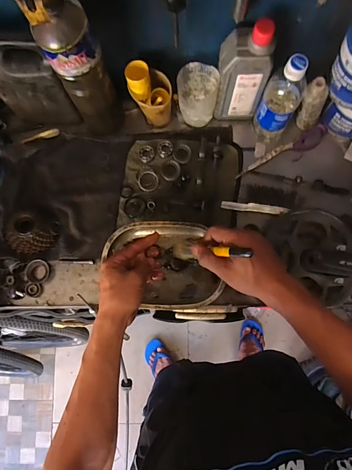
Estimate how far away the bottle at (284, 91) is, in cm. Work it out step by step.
Opposite edges: (303, 54), (262, 135)
Actual span: about 15.7 cm
Span in pixels = sqrt((303 - 262)^2 + (135 - 54)^2) = 91 px
Focal length: about 310 px
Distance = focal length * actual span / span in pixels = 310 * 15.7 / 91 = 53.5 cm
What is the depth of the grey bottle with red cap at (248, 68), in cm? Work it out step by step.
Opposite edges: (257, 19), (250, 118)
Actual span: about 16.8 cm
Span in pixels = sqrt((257 - 250)^2 + (118 - 19)^2) = 99 px
Distance = focal length * actual span / span in pixels = 310 * 16.8 / 99 = 52.6 cm
